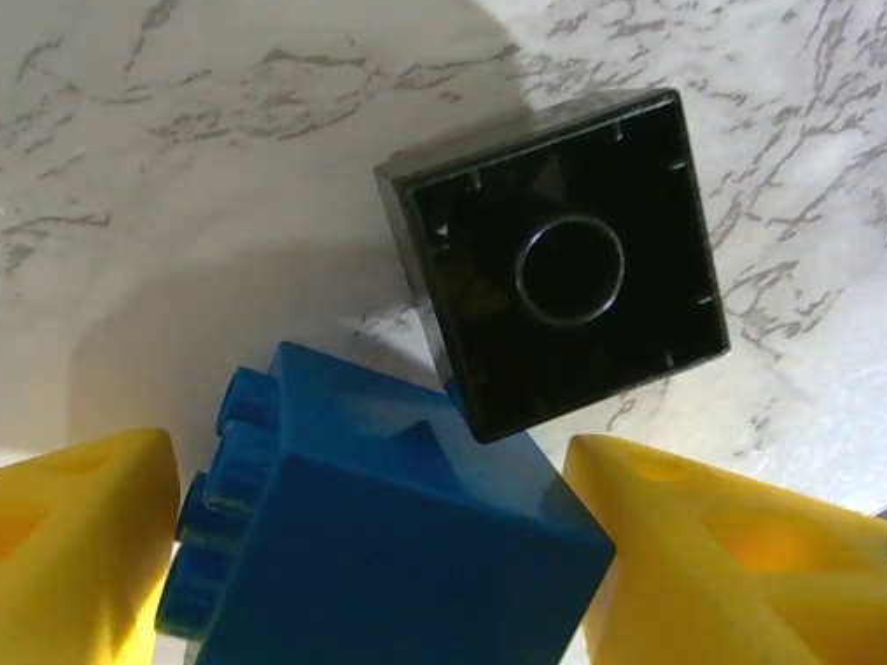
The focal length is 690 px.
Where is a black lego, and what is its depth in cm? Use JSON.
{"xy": [560, 266], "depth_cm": 7.7}
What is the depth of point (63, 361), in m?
0.092
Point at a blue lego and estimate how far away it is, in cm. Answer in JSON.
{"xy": [366, 538], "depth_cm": 6.6}
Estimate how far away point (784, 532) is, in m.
0.069
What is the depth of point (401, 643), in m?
0.069
